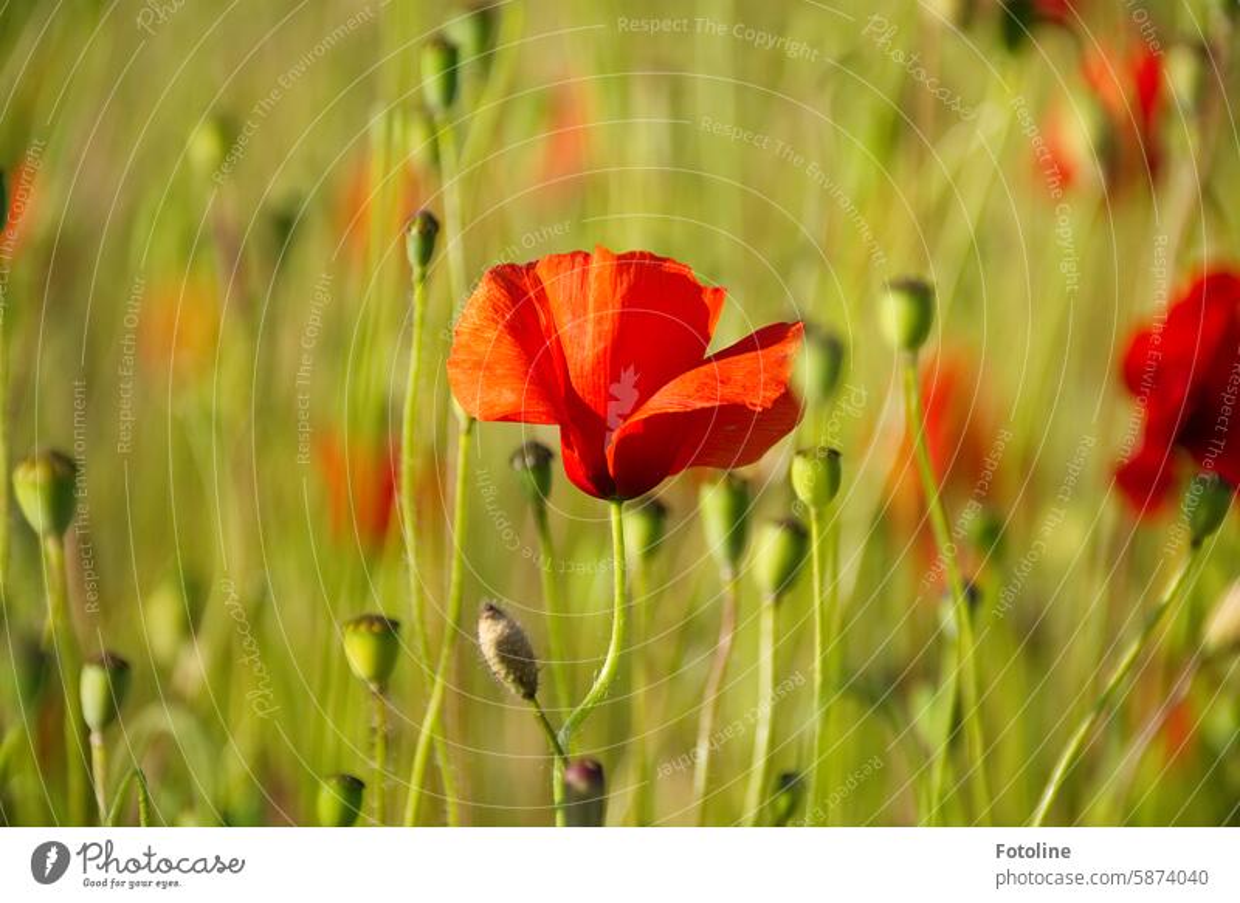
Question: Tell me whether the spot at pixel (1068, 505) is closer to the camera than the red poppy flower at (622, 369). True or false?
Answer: False

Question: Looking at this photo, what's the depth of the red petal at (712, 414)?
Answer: Approximately 435 mm.

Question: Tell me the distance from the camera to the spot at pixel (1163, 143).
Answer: It's roughly 553 mm from the lens.

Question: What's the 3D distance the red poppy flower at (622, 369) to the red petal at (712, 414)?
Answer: 19 mm or so.

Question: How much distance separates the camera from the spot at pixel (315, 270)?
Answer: 549 mm or so.

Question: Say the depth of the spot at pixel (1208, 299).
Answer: 477 mm from the camera.

